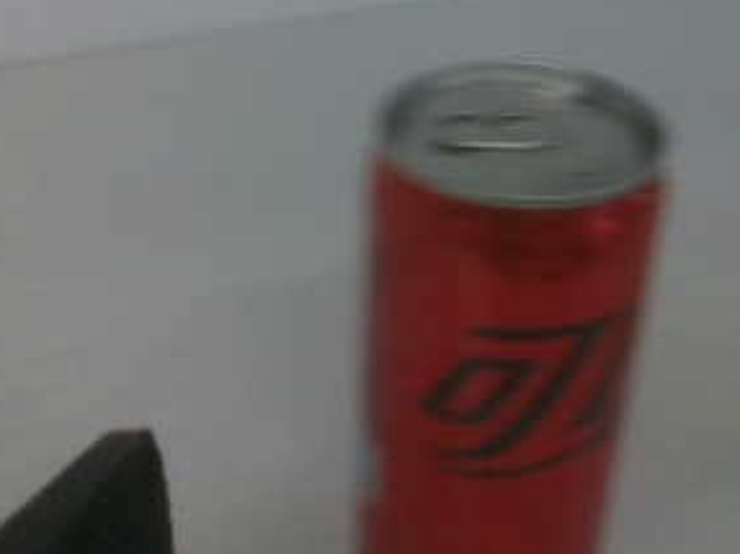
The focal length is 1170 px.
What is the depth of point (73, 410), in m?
0.361
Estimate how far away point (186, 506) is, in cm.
33.0
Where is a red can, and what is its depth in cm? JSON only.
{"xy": [516, 202], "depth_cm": 18.9}
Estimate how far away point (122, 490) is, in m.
0.102
